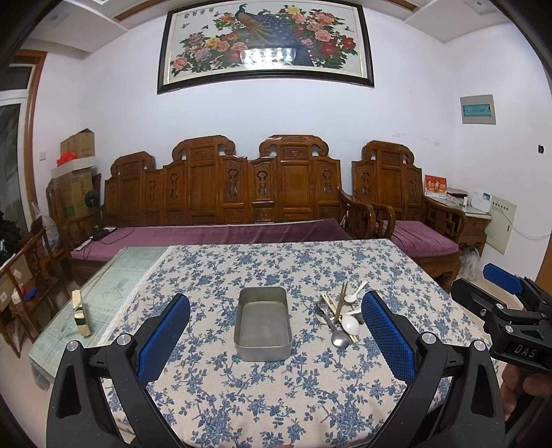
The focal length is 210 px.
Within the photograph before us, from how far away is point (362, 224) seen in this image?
3.728 feet

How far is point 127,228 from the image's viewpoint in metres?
1.499

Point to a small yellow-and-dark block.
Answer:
(80, 314)

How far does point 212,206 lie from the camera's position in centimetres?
154.7

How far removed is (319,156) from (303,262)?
3.381ft

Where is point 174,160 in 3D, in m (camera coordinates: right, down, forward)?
(-0.808, -0.594, 1.493)

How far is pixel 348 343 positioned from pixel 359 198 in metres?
1.350

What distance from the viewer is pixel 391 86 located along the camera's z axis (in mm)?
1299

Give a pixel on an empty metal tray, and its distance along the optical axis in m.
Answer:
(263, 322), 0.506 m

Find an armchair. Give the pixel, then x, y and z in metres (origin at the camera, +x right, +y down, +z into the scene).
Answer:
[410, 220], at (1.138, -0.116, 1.533)

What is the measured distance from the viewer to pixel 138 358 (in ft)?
0.193

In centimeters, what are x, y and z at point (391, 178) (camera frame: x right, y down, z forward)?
(95.8, -46.5, 152.7)

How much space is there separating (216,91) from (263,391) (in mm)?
1797

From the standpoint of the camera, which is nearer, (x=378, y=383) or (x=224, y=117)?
(x=378, y=383)

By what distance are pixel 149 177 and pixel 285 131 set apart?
1168mm

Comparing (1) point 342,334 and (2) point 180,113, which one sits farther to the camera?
(2) point 180,113

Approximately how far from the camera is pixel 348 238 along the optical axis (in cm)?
125.4

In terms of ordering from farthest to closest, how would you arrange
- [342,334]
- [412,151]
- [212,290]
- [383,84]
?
[412,151]
[383,84]
[212,290]
[342,334]

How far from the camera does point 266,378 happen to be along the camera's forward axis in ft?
1.156

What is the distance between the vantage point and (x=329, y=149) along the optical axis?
151.8 cm
